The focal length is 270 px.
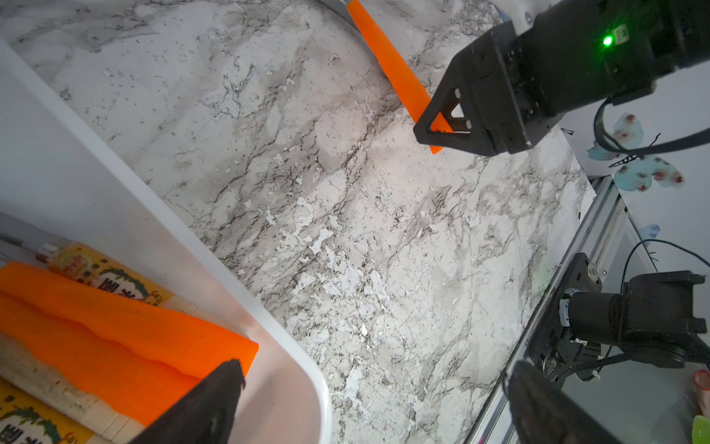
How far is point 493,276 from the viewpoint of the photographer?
0.351 metres

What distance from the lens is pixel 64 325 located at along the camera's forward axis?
0.550 ft

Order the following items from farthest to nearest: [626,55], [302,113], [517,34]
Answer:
[302,113]
[517,34]
[626,55]

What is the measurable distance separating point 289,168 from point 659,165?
645 mm

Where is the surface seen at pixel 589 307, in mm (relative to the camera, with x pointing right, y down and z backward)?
(312, 106, -344)

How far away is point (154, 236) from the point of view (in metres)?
0.214

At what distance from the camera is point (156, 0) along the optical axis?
23.9cm

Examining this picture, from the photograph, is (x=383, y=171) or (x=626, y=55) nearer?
(x=626, y=55)

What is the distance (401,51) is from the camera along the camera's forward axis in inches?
13.59

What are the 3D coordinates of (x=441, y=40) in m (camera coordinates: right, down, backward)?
(0.124, -0.243, -0.378)

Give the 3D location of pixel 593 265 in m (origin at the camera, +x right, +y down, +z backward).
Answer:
(0.397, 0.068, -0.430)

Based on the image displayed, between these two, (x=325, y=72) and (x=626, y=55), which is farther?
(x=325, y=72)

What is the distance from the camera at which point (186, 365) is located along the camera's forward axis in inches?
7.02

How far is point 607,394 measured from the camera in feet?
1.324

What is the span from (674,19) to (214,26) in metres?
0.312

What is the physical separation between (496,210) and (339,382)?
0.290 meters

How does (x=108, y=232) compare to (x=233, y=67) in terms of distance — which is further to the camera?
(x=233, y=67)

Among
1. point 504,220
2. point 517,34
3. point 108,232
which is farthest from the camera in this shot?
point 504,220

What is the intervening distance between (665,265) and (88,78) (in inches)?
36.15

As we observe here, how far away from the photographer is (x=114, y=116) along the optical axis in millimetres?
216

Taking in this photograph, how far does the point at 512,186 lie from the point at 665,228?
38.7cm

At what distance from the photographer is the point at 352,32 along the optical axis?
31.8cm

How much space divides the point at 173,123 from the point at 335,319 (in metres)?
0.211
